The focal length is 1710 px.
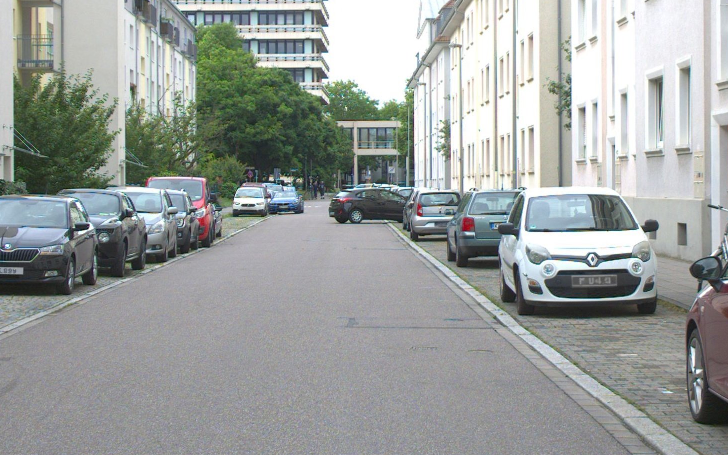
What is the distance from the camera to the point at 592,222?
71.5ft

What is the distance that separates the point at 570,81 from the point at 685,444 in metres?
42.3

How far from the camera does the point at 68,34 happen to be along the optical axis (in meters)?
79.2

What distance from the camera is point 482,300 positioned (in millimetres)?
22867

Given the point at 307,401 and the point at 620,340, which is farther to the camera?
the point at 620,340

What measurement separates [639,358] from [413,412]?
409 centimetres

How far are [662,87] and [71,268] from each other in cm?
1375

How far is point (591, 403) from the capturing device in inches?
468

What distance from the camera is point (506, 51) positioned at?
69.5 m

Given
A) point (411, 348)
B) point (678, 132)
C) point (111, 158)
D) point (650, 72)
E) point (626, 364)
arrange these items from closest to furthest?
point (626, 364), point (411, 348), point (678, 132), point (650, 72), point (111, 158)

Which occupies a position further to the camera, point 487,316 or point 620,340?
point 487,316

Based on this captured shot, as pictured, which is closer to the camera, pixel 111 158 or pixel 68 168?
pixel 68 168

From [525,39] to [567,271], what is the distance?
44.7m

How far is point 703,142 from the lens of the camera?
29958 mm

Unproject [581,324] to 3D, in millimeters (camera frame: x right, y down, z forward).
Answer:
(2361, 1040, 18655)

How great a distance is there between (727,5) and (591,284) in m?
10.6

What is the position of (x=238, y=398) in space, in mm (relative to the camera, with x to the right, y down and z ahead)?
(-879, 1185, 12013)

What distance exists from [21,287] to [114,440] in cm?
1646

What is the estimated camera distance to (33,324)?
19.7m

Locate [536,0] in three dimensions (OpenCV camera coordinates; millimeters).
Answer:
(6016, -7846, 59643)

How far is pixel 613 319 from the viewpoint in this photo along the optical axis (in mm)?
19356

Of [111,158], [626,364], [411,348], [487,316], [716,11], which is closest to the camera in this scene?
[626,364]

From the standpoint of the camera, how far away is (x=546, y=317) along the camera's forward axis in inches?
766
